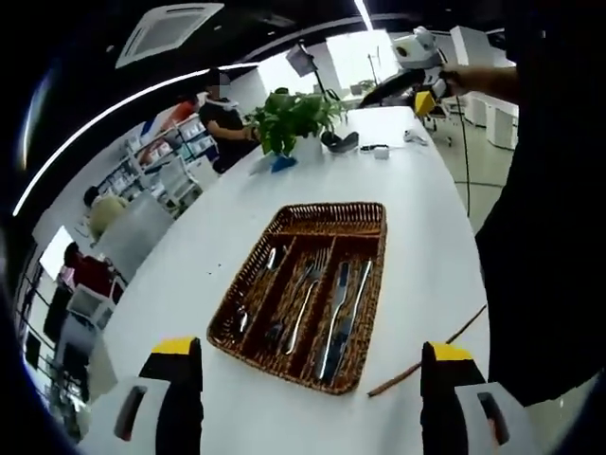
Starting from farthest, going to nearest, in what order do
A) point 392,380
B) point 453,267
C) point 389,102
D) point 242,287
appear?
point 389,102
point 242,287
point 453,267
point 392,380

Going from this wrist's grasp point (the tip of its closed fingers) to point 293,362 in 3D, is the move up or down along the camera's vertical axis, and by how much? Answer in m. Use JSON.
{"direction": "down", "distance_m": 0.105}

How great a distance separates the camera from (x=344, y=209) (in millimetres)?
435

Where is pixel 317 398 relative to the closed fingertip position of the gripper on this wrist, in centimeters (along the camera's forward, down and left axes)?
(9.3, 16.2, -0.8)

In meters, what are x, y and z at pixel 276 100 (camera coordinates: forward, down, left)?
(0.635, -0.582, 0.153)

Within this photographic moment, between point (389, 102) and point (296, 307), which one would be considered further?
point (389, 102)

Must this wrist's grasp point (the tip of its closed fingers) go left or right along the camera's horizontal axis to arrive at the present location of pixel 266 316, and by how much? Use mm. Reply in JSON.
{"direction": "left", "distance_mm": 78}

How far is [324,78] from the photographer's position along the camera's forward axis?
3.881m

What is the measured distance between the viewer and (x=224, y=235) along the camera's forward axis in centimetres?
57.6

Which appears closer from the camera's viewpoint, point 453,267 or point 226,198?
point 453,267

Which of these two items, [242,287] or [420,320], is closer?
[420,320]

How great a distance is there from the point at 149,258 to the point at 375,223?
0.940 m

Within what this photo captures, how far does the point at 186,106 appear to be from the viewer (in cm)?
353.7

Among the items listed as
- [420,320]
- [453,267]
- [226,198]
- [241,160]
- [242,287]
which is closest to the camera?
[420,320]

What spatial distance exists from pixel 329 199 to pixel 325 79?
540.1 centimetres

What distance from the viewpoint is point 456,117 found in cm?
304.3

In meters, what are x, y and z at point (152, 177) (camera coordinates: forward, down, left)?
(3.212, -1.522, 3.635)

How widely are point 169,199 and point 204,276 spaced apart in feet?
7.900

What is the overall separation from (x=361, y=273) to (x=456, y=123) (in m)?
4.514

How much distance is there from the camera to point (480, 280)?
0.839ft

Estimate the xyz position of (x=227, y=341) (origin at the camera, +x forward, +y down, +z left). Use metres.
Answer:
(0.311, 0.177, 0.158)

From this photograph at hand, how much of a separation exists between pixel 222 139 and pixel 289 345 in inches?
59.83

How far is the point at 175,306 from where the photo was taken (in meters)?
0.418

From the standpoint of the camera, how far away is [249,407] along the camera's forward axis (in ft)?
0.721

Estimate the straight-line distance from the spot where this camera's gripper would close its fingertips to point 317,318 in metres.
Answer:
0.183

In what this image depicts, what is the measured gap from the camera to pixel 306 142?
2.390ft

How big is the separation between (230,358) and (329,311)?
0.199 meters
